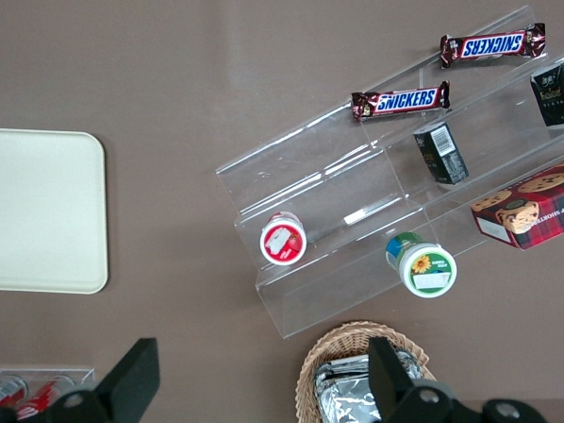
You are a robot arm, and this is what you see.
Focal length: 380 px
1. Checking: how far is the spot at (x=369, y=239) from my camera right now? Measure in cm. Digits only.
56.1
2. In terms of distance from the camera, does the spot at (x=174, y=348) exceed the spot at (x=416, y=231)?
yep
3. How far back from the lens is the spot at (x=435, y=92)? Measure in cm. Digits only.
49.8
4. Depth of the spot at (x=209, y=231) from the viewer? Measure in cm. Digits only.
58.9
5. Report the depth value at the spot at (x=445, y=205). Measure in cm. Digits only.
51.8
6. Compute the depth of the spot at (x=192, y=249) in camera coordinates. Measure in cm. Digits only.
59.5
